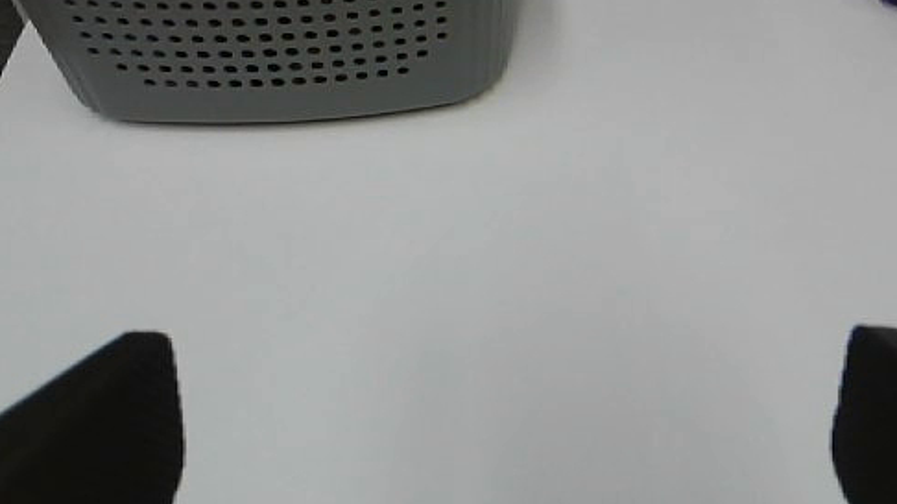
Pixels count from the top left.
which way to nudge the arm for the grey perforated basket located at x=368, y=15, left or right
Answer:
Left.
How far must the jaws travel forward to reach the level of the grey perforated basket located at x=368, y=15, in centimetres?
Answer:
31.1 cm.
